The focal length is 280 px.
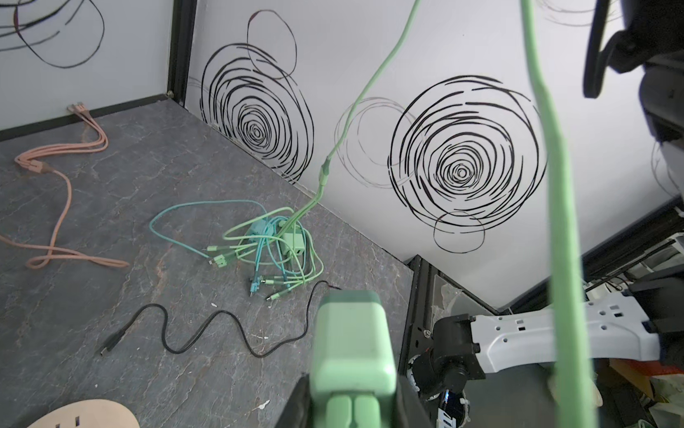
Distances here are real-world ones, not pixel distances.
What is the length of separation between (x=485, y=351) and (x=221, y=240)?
0.45 meters

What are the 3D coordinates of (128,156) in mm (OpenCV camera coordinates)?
(-383, -96, 522)

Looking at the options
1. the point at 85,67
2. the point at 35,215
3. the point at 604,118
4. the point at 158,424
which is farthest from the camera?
the point at 85,67

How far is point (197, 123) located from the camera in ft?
2.20

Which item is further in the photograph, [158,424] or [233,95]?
[233,95]

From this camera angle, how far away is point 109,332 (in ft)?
1.11

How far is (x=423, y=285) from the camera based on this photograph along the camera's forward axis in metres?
0.66

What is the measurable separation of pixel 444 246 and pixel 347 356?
67.7cm

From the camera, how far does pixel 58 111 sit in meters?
0.52

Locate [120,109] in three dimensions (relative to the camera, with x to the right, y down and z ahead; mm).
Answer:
(-446, -195, 590)

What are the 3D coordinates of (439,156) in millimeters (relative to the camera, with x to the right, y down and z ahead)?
(213, -116, 599)

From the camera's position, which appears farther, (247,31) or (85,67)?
(247,31)

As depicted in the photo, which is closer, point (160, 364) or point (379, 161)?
point (160, 364)

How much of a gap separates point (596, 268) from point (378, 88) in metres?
0.59

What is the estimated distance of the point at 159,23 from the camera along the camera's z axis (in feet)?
2.01

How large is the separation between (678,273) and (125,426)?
62.2cm

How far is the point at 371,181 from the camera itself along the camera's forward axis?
0.68 metres

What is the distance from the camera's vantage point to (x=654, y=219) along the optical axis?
1.662ft

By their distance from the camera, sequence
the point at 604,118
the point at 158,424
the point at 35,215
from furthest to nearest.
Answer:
the point at 604,118 → the point at 35,215 → the point at 158,424

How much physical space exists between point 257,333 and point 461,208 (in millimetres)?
498

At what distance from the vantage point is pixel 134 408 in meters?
0.30

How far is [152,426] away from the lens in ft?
0.98

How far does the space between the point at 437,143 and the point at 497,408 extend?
520mm
